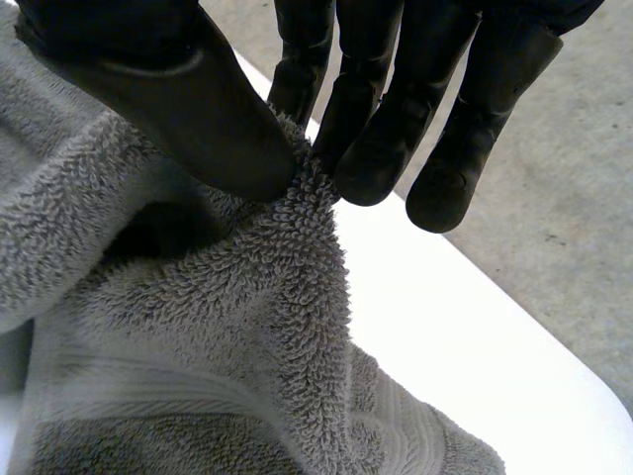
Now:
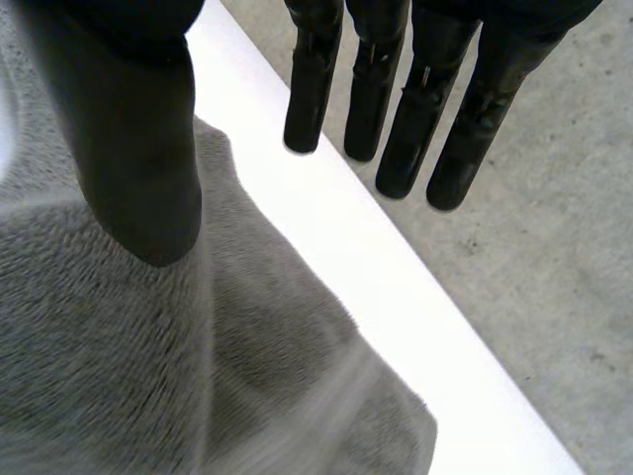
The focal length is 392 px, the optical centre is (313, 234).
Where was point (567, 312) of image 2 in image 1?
[520, 205]
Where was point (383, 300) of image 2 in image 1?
[360, 224]
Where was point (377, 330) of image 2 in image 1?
[359, 248]
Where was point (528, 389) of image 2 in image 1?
[500, 279]
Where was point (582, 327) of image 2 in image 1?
[534, 215]
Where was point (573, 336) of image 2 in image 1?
[528, 225]
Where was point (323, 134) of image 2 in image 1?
hidden
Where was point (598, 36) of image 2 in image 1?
out of view
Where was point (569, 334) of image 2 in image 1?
[525, 224]
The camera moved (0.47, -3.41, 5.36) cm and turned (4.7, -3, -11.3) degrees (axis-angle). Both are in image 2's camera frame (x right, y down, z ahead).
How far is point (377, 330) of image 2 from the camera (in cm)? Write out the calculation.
In image 1: (359, 248)
Lens distortion: small
Corrected for the turn = (359, 248) rotated by (-4.7, 3, 11.3) degrees = (373, 291)
Shift in y = 291 - 330 = -39 px
Pixels from centre = 291 - 234 = 57 px
Depth = (focal length × move down - pixels from centre × move ahead) / shift = (392 × (-3.41) - 57 × 5.36) / (-39) = (-1336.72 - 305.52) / (-39) = -1642.24 / (-39) = 42.1 cm
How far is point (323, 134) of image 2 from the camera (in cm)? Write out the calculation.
In image 1: hidden, so can't triangulate
Depth ≈ 68.8 cm
